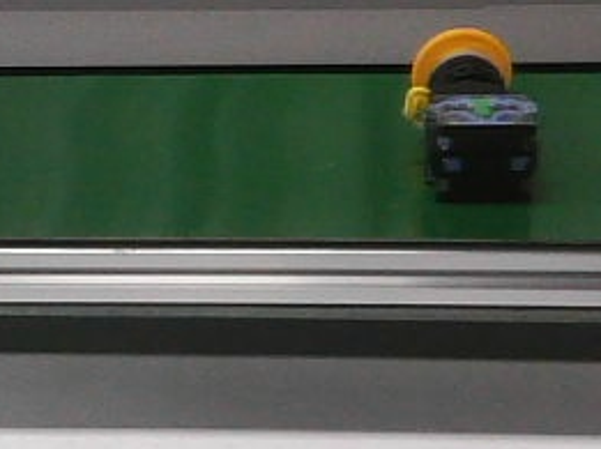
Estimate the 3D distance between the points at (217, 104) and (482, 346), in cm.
14.5
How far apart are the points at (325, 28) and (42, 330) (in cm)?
31.6
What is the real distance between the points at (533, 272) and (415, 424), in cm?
6.7
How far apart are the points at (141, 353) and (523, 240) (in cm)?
15.2
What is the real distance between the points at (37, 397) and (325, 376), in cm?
10.2
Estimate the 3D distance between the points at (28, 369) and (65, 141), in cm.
8.6
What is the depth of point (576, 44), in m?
0.68
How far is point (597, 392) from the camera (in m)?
0.39
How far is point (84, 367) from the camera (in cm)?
41.3
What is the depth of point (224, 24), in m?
0.69
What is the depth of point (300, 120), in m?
0.45
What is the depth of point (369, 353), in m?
0.42
